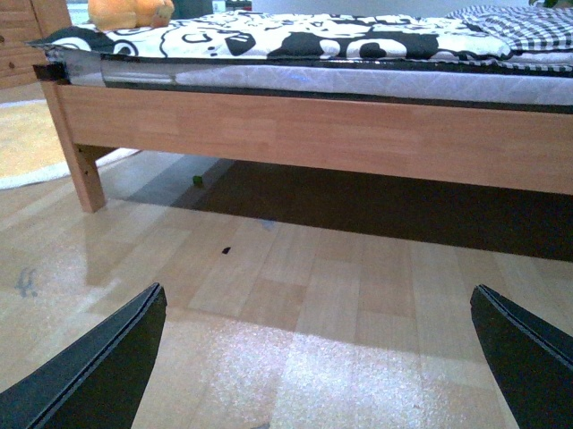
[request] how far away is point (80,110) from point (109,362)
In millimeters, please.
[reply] 1119 millimeters
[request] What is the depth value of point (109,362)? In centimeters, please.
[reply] 7.4 centimeters
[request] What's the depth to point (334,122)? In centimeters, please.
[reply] 84.6 centimeters
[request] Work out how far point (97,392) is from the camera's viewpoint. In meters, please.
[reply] 0.070 meters
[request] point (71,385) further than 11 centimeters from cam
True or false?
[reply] false
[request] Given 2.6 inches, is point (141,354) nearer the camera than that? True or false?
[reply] false
